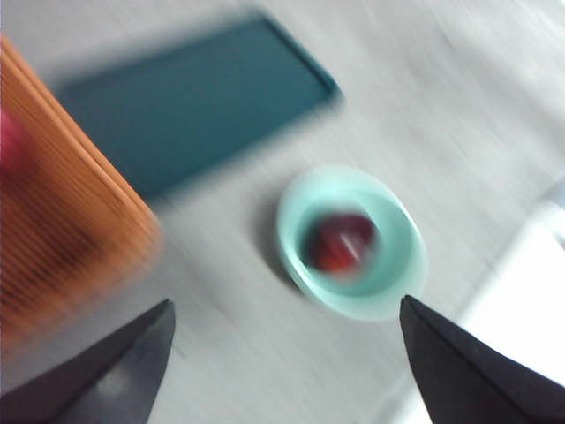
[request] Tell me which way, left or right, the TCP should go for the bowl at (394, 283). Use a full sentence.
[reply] The bowl at (394, 283) lies to the gripper's right.
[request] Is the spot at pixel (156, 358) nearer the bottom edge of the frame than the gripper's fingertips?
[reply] Yes.
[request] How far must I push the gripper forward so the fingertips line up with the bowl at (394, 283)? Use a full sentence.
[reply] The fingertips would draw even with the bowl at (394, 283) after a forward move of 190 millimeters.
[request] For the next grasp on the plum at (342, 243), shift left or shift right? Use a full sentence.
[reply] Relative to my fingers, the plum at (342, 243) is on my right.
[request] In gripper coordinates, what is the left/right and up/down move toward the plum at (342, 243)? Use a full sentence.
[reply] To line the gripper up with the plum at (342, 243) in its own frame, it should move 42 millimeters right and 64 millimeters down.
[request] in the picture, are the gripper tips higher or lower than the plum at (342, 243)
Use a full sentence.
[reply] The gripper tips are lower in the picture.
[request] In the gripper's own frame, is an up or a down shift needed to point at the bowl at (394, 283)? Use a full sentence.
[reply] In the gripper's own frame, pointing straight at the bowl at (394, 283) requires the gripper to move down.
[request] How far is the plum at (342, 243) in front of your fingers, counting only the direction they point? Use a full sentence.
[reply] Along where the gripper points, the separation between its tips and the plum at (342, 243) is 185 millimeters.
